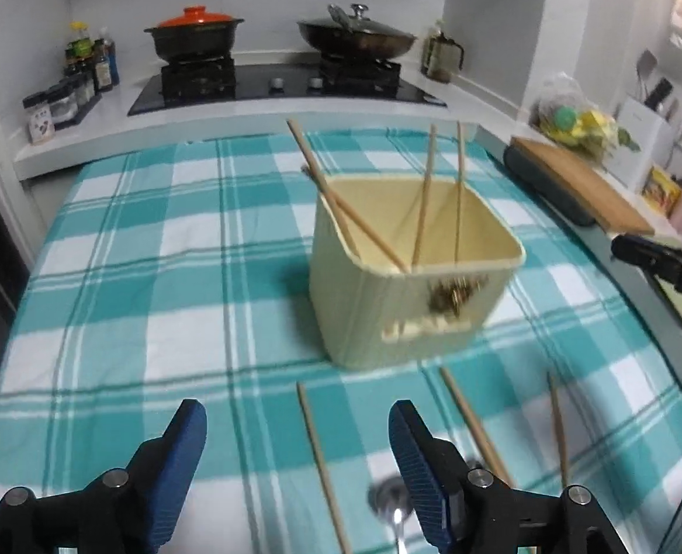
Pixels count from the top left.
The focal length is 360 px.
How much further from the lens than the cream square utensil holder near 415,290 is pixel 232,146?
36.6 centimetres.
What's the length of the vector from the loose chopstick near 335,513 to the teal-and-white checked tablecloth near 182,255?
32.5 centimetres.
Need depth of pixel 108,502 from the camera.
5.4 centimetres.
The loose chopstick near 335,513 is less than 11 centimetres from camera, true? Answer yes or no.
No.
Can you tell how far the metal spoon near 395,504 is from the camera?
22.2 centimetres.
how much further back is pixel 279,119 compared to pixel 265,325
30.8 centimetres.
